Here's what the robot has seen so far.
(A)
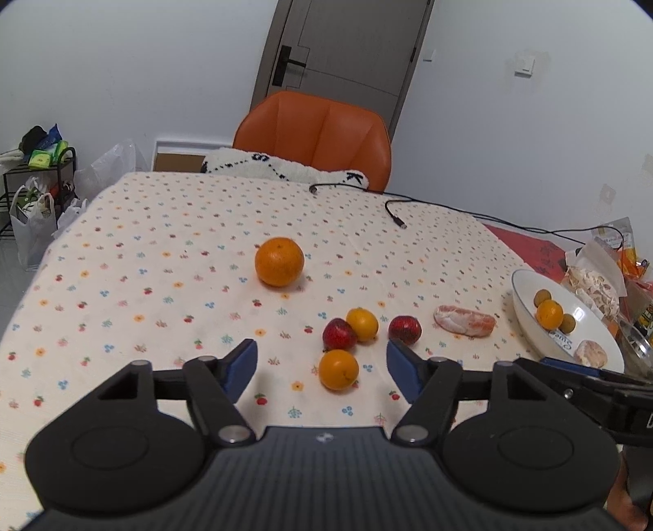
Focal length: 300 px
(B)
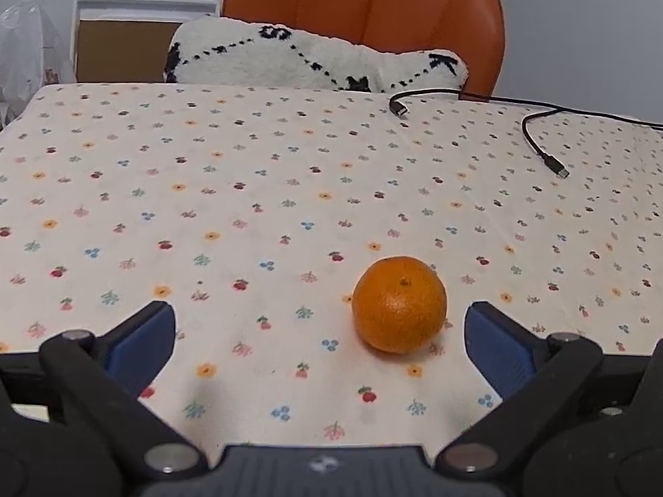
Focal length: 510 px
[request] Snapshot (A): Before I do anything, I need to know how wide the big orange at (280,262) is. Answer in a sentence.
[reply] It's about 1.6 inches across.
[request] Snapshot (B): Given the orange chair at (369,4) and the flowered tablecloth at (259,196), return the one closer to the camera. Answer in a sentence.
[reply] The flowered tablecloth is the nearer one.
